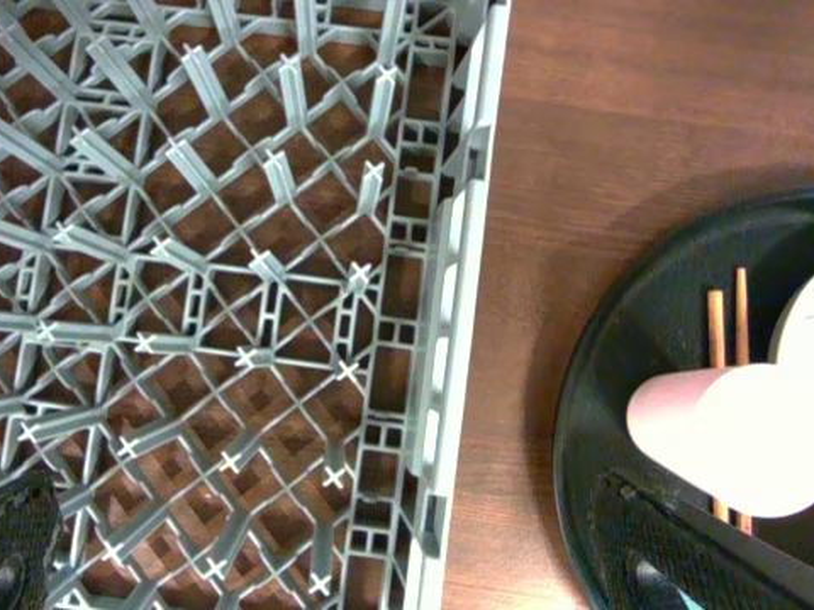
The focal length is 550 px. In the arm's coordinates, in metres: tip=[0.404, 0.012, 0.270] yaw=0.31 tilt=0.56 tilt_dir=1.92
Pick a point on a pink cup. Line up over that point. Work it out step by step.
Pink cup: pixel (735, 431)
Where the gripper would land: (336, 400)
Gap right in the picture ≈ 0.205 m
Gap up in the picture ≈ -0.010 m
Picture right, in the arm's axes = (cos(yaw), sin(yaw)) = (cos(0.31), sin(0.31)) = (0.952, 0.305)
Picture up, in the arm's axes = (-sin(yaw), cos(yaw)) = (-0.305, 0.952)
Move = gap right * picture right + gap up * picture up = 0.205 * (0.952, 0.305) + (-0.010) * (-0.305, 0.952) = (0.198, 0.053) m
New position = tip + move = (0.404, 0.012) + (0.198, 0.053) = (0.602, 0.065) m
Length of the move = sqrt(0.198^2 + 0.053^2) = 0.205 m
Already lined up (within 0.02 m)? 0.205 >= 0.02, so no
